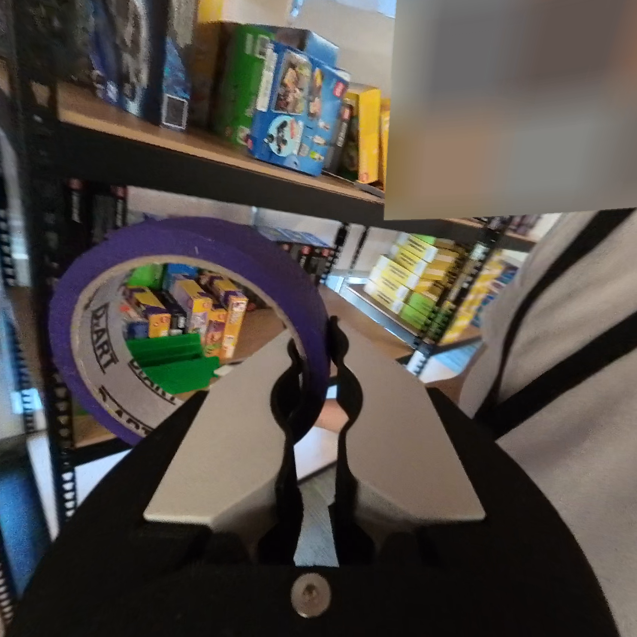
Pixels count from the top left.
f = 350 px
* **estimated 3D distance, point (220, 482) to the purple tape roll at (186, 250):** 6.7 centimeters
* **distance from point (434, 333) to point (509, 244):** 45.6 centimeters
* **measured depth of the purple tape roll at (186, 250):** 10.5 centimeters
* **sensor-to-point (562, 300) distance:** 24.3 centimeters
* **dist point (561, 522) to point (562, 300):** 22.9 centimeters
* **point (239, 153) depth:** 61.2 centimeters
